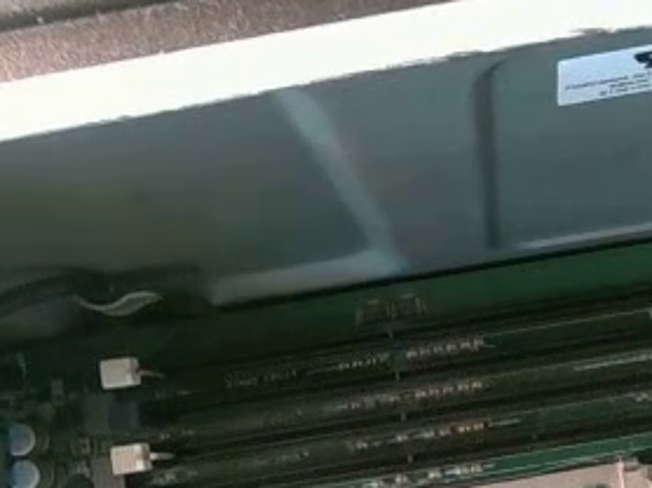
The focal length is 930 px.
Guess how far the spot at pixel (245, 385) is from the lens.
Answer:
About 23.6 centimetres.
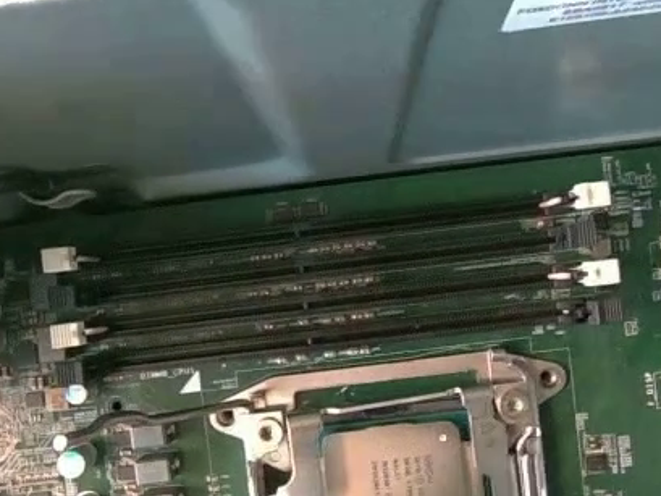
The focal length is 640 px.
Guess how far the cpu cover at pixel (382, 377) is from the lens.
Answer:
About 18.2 centimetres.
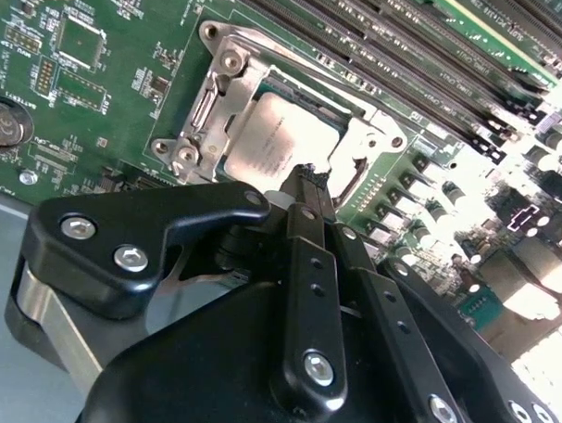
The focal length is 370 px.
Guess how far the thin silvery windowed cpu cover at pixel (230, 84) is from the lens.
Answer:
About 15.0 centimetres.
